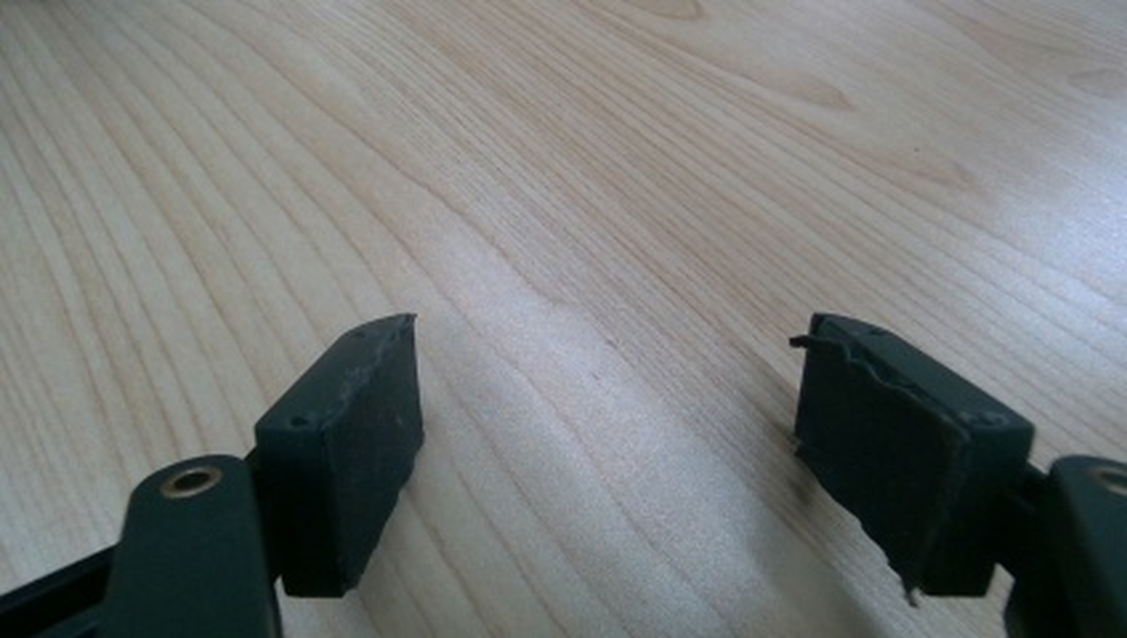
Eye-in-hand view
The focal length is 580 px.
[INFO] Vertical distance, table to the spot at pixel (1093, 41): 0.0 cm
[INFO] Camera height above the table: 10.1 cm
